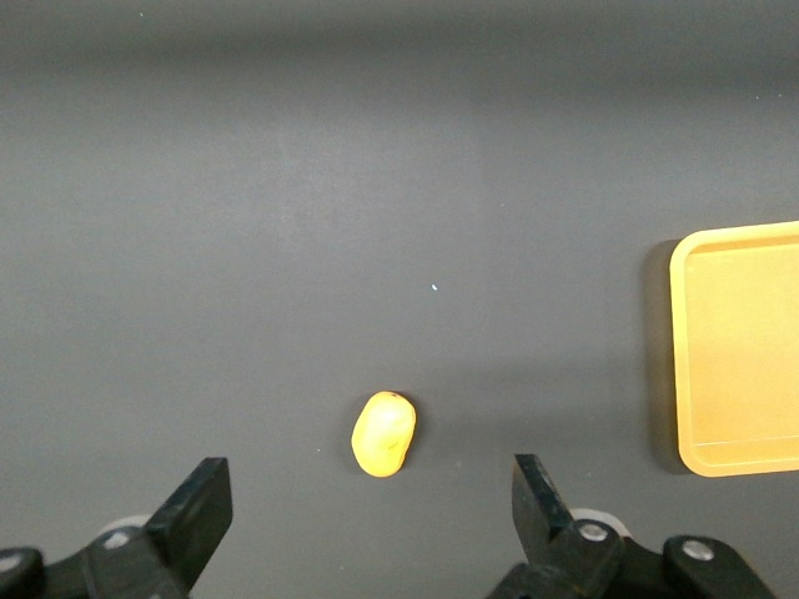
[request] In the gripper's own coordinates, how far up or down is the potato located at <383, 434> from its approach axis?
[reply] 9.7 centimetres down
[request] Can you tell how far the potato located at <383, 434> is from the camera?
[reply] 48.8 centimetres
